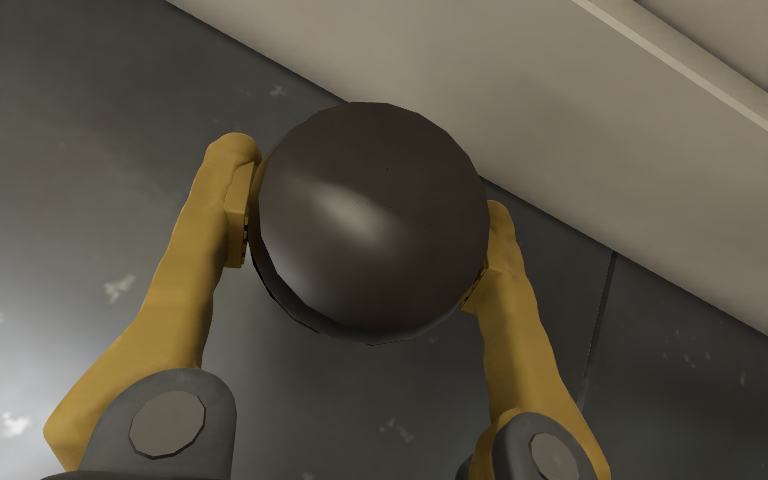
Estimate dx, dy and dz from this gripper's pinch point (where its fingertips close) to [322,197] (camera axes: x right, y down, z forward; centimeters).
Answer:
(-1.0, 0.3, -4.2)

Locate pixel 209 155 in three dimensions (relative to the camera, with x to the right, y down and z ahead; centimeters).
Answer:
(-5.4, -2.6, 10.7)

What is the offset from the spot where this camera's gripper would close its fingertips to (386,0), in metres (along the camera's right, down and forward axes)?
(0.008, -0.108, 0.043)

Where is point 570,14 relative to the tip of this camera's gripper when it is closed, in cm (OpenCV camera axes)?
(8.6, -8.2, 1.4)

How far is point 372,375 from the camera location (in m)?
0.232

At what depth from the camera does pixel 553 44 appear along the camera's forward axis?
16.3 cm

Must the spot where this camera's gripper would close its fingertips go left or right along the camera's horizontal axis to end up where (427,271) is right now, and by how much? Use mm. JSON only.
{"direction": "right", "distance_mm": 18}

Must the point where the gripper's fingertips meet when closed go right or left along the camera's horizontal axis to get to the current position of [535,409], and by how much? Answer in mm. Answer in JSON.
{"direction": "right", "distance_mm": 39}

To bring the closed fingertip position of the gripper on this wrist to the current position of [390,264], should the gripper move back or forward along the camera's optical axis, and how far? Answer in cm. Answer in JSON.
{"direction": "back", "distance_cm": 4.1}

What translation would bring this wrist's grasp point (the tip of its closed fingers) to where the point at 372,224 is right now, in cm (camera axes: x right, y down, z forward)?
(0.3, 1.0, -4.0)

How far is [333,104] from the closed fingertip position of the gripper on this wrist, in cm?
16.1

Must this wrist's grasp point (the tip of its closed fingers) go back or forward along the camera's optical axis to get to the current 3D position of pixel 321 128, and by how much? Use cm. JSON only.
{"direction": "back", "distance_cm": 3.7}

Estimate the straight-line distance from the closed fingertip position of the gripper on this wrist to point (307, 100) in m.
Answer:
0.163

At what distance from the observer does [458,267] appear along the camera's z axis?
0.099 metres

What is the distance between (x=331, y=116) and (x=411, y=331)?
0.214 ft

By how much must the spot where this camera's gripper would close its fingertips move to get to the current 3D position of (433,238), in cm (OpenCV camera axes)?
(2.0, 1.4, -3.7)

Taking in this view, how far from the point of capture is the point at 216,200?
0.093 meters

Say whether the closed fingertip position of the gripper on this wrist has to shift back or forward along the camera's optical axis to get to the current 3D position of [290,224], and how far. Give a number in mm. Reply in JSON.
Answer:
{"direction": "back", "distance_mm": 46}

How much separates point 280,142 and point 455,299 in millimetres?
66

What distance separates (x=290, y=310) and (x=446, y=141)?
68mm
